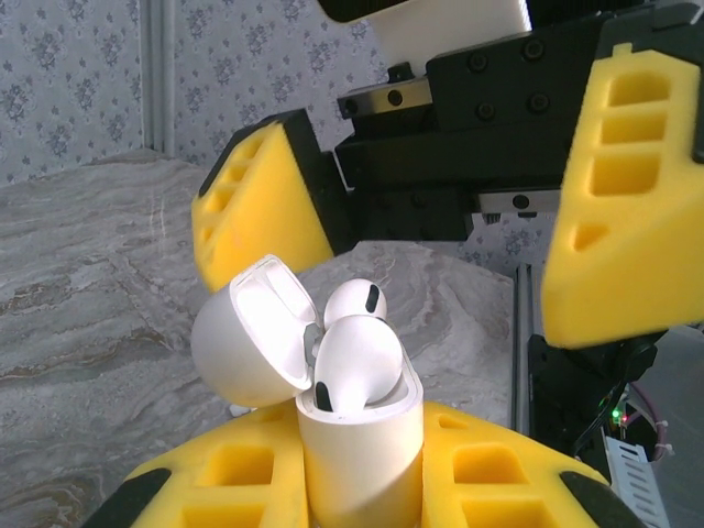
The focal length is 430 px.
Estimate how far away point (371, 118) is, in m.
0.172
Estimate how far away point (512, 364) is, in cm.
50.5
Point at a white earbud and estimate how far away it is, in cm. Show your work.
Location: (360, 352)
Edges: (358, 315), (358, 410)
Apparent size = 410 − 315 = 95 px
Actual size ≈ 1.5 cm
Depth = focal length × actual size / apparent size = 430 × 1.5 / 95 = 6.8 cm
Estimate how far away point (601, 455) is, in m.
0.407
